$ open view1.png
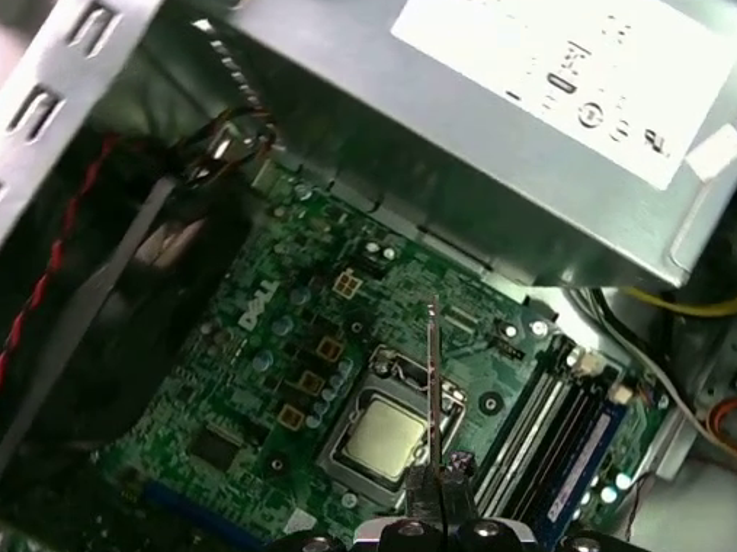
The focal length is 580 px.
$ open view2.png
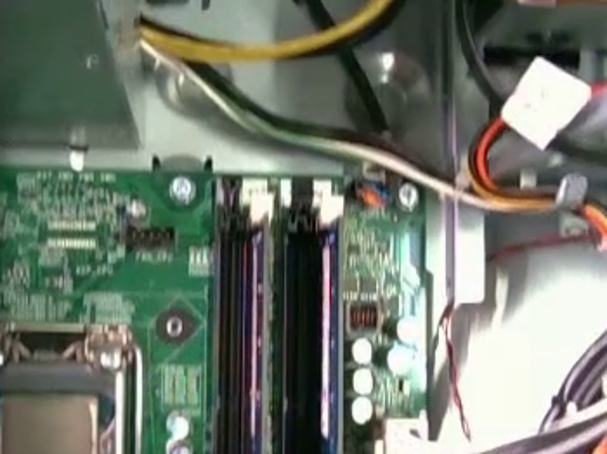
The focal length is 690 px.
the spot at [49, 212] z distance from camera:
21 centimeters.
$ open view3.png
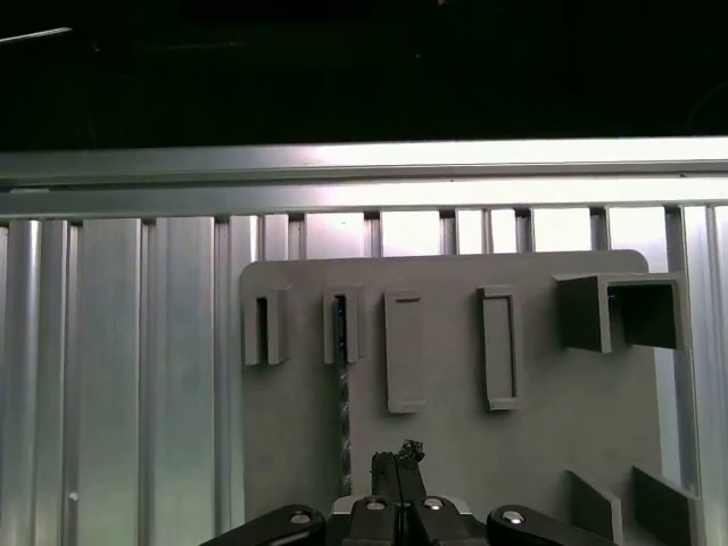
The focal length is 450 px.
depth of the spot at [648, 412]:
22 centimeters.
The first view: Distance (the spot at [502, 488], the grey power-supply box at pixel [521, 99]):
20 centimeters.
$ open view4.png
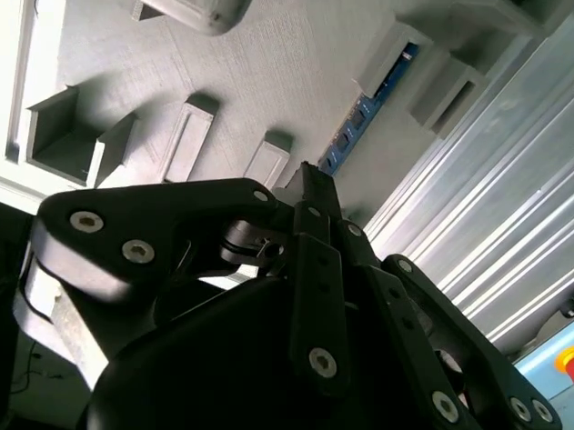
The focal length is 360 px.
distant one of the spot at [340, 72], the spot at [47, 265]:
The spot at [340, 72].
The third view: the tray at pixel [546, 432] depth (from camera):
22 centimeters.
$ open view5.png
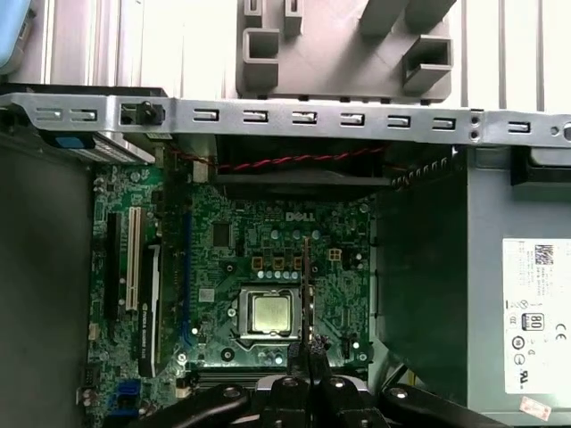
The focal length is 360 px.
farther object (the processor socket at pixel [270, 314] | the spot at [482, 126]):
The processor socket at pixel [270, 314].
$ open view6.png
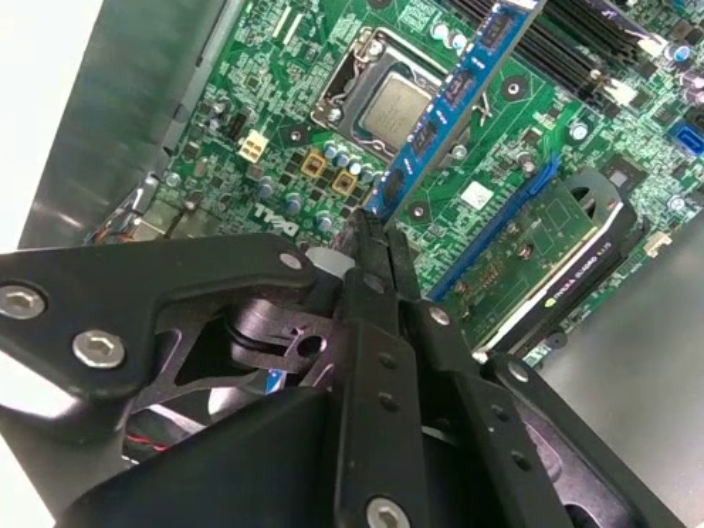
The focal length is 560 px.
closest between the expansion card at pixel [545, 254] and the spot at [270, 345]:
The spot at [270, 345].
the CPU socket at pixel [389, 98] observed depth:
27 centimeters.
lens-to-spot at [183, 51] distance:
23 centimeters.
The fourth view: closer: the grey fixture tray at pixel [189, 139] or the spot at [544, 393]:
The grey fixture tray at pixel [189, 139].
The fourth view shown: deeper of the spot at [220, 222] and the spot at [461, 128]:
The spot at [461, 128].
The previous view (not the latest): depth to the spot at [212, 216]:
31 centimeters.
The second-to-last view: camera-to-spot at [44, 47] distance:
32 centimeters.
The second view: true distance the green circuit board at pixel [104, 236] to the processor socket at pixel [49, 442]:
7 centimeters.
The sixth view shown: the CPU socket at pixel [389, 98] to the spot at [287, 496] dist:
23 centimeters.
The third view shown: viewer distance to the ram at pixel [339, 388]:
23 centimeters.
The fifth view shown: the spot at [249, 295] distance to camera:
31 centimeters.
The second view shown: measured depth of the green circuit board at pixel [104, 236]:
21 centimeters.
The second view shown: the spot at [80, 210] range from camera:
21 centimeters.
